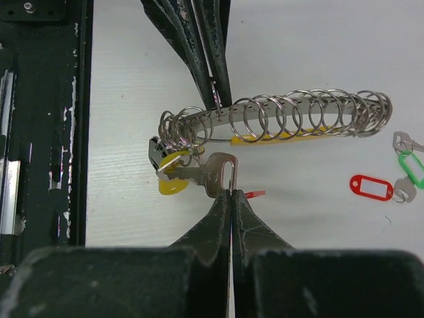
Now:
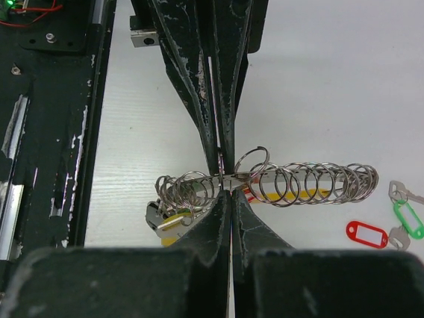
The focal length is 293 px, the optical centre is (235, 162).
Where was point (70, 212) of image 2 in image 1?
[69, 184]
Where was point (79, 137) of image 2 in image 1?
[70, 109]
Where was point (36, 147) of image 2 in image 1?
[28, 122]
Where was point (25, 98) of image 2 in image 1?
[10, 73]
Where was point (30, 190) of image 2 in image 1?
[28, 166]
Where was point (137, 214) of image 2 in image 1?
[136, 182]
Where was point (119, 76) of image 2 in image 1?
[105, 44]
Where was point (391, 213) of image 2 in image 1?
[396, 165]
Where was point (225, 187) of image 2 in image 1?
moved
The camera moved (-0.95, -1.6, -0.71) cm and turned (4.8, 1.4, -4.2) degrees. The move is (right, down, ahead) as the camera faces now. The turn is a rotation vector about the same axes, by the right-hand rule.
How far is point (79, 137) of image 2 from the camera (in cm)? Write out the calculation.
Match in image 1: (70, 109)
Lens distortion: small
With the camera's turn undone = (70, 109) rotated by (-4.8, -1.4, 4.2) degrees = (66, 121)
Disparity in y = 121 - 137 = -16 px
Pixels from centre = 121 - 162 = -41 px
Depth = (focal length × move down - pixels from centre × move ahead) / disparity = (293 × (-1.6) - (-41) × (-0.71)) / (-16) = (-468.8 - 29.11) / (-16) = -497.91 / (-16) = 31.1 cm
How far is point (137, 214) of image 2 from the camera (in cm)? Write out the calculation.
Match in image 1: (136, 182)
Lens distortion: small
With the camera's turn undone = (136, 182) rotated by (-4.8, -1.4, 4.2) degrees = (125, 199)
Disparity in y = 199 - 214 = -15 px
Pixels from centre = 199 - 162 = 37 px
Depth = (focal length × move down - pixels from centre × move ahead) / disparity = (293 × (-1.6) - 37 × (-0.71)) / (-15) = (-468.8 - (-26.27)) / (-15) = -442.53 / (-15) = 29.5 cm
